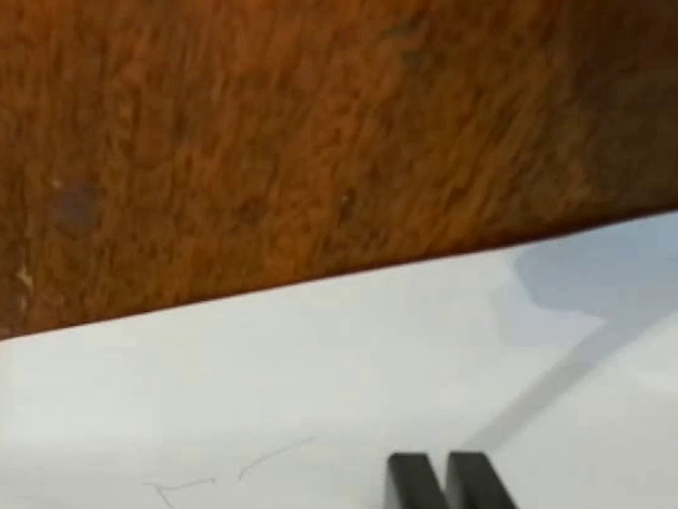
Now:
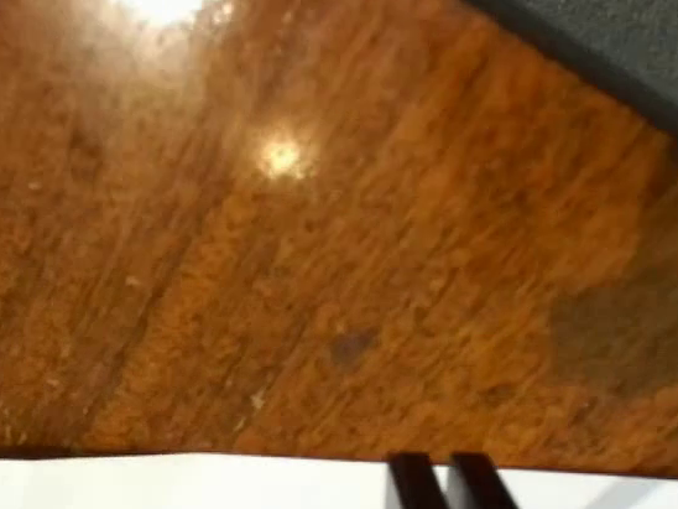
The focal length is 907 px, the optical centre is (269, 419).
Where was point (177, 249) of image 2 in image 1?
out of view
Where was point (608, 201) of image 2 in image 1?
out of view
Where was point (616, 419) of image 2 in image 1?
[384, 204]
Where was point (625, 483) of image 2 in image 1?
[424, 269]
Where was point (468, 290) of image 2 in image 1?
[161, 107]
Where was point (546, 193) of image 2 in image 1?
out of view
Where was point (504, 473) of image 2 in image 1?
[298, 288]
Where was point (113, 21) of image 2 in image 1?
out of view
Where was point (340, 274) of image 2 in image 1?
[23, 127]
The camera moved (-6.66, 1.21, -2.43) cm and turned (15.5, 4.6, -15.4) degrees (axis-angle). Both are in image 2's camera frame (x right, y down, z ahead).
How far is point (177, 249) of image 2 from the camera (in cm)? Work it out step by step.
Match in image 1: out of view, so can't triangulate
Estimated depth ≈ 21.2 cm
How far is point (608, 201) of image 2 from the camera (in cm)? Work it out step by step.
Match in image 1: out of view, so can't triangulate
Estimated depth ≈ 17.8 cm
